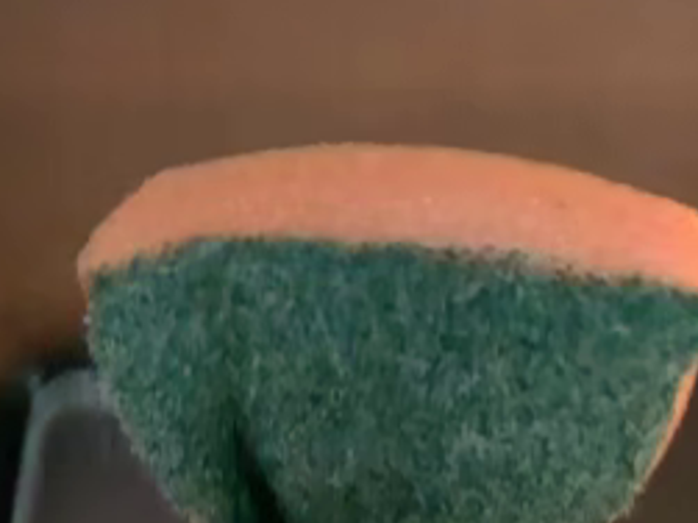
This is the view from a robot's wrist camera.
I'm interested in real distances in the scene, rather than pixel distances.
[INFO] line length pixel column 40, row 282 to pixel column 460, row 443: 33 centimeters
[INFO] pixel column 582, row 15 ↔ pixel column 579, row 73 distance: 3 centimeters
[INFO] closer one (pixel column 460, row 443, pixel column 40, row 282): pixel column 460, row 443
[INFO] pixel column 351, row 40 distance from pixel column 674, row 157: 16 centimeters
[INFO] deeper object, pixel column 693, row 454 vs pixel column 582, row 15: pixel column 582, row 15
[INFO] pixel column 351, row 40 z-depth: 43 centimeters
